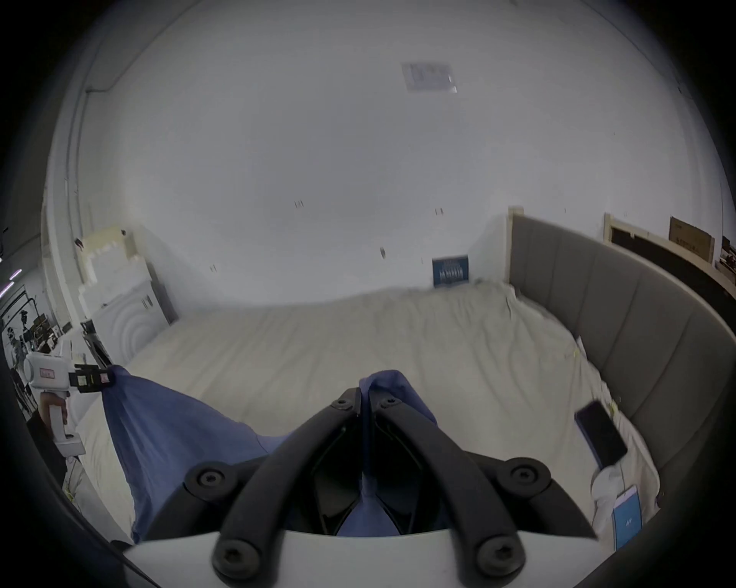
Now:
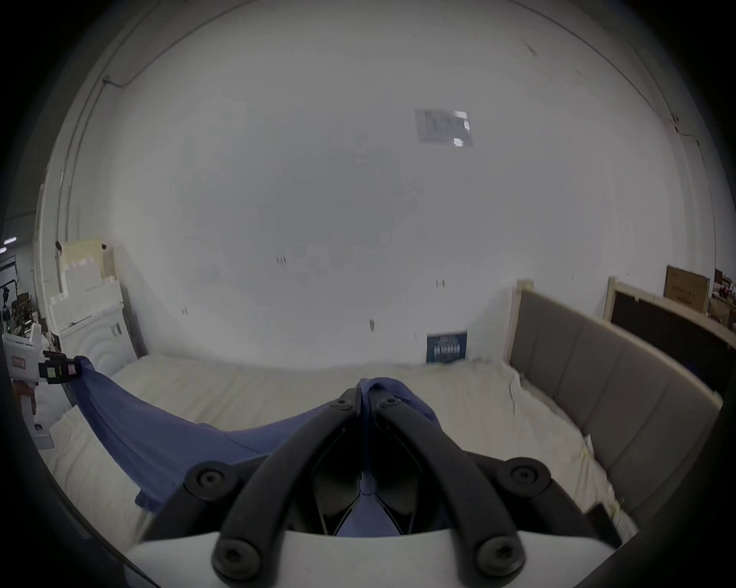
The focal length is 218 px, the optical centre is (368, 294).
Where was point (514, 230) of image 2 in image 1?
[503, 165]
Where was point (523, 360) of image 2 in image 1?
[519, 276]
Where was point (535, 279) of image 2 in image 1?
[525, 205]
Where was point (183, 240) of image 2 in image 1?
[205, 205]
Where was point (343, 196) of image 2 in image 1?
[347, 146]
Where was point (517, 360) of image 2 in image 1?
[514, 277]
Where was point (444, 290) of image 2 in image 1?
[443, 219]
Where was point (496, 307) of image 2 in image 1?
[492, 234]
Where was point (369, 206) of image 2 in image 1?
[371, 152]
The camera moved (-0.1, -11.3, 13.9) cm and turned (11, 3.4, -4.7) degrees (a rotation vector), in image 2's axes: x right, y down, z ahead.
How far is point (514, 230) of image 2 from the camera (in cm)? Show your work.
In image 1: (503, 165)
Lens distortion: too large to triangulate
Depth ≈ 74.3 cm
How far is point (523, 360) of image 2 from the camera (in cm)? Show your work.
In image 1: (519, 276)
Lens distortion: too large to triangulate
Depth ≈ 61.5 cm
